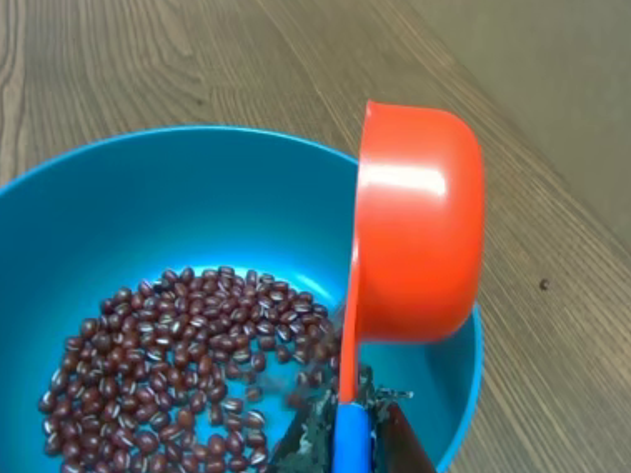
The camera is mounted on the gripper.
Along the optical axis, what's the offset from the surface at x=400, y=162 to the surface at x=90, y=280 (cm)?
11.8
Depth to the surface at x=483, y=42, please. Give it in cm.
48.2
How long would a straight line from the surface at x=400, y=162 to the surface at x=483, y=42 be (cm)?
42.9
